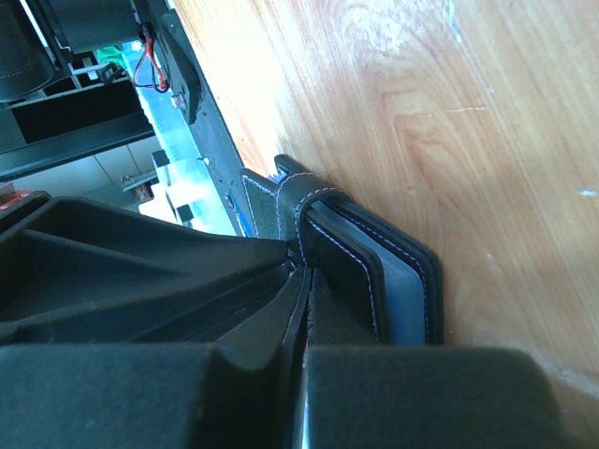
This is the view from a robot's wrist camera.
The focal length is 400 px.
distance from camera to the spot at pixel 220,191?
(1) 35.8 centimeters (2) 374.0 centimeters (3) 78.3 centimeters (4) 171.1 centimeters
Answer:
(1)
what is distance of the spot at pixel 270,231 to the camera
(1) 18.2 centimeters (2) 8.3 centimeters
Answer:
(1)
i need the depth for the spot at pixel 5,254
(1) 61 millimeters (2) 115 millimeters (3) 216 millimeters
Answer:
(2)
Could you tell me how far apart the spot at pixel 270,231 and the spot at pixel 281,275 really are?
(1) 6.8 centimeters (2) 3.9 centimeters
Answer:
(2)
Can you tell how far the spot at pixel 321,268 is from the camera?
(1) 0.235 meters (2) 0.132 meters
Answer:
(2)
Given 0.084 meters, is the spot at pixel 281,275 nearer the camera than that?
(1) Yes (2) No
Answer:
(2)
